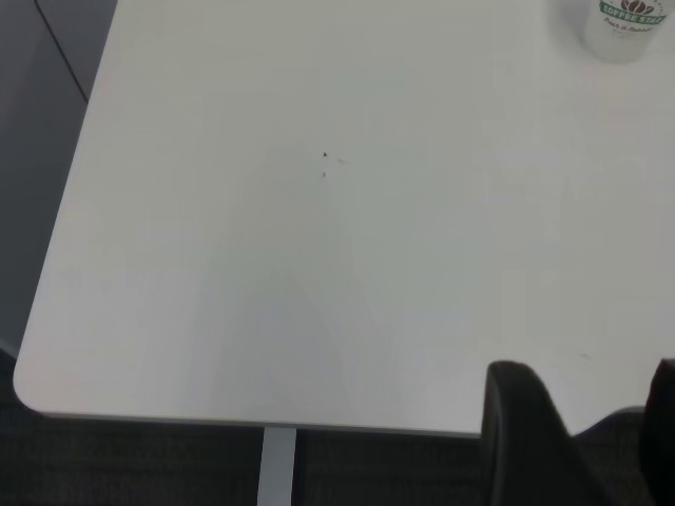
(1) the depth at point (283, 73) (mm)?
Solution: 609 millimetres.
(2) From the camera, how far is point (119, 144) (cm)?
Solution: 57.4 centimetres.
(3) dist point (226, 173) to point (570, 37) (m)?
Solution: 0.354 metres.
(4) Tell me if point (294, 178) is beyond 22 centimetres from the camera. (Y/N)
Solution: Y.
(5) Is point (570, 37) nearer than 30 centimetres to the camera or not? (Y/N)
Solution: N.
